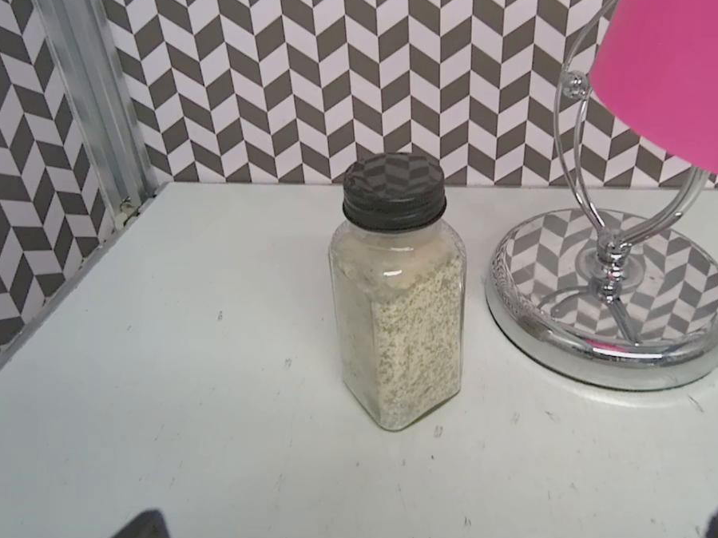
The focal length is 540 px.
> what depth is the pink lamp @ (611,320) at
Looks like 28.6 centimetres.
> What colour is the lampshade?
Bright pink
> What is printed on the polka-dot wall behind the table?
It isn't polka-dot; it has a chevron-like zigzag pattern
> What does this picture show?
A glass jar of pale, speckled seasoning-like contents with a dark lid stands on a white surface beside a lamp with a shiny metal base, in front of a patterned wall.
